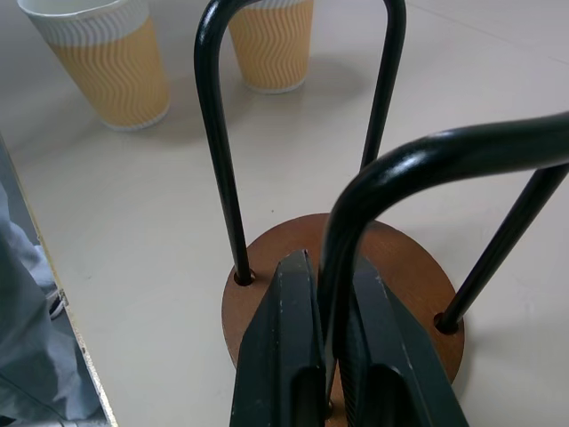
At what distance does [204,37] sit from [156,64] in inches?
7.51

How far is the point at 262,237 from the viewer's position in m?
0.174

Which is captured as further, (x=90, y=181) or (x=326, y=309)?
(x=90, y=181)

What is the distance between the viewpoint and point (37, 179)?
0.248 m

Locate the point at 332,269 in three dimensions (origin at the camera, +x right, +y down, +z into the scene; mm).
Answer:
(9, 10, 62)

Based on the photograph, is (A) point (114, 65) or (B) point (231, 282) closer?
(B) point (231, 282)

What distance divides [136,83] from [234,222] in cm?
17.0

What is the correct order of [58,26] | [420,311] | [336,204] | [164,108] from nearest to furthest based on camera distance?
[336,204] < [420,311] < [58,26] < [164,108]

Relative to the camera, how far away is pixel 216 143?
0.324ft

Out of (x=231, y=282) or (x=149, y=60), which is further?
(x=149, y=60)

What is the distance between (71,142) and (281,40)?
178 mm

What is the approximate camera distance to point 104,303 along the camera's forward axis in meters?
0.187

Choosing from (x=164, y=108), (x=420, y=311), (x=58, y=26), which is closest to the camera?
(x=420, y=311)

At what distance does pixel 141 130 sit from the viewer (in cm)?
27.3

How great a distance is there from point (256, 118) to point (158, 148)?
0.077m

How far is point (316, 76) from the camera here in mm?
301

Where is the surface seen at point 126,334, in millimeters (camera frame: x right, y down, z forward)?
(-78, 61, 176)

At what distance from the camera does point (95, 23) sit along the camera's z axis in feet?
0.665

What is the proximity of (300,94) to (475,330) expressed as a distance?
21.0 cm

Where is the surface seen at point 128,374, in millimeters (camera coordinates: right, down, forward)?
(-72, 76, 164)

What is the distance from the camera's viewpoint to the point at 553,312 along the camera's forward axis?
16.6 cm

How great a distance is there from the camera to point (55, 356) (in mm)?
580

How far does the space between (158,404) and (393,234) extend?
0.131 meters
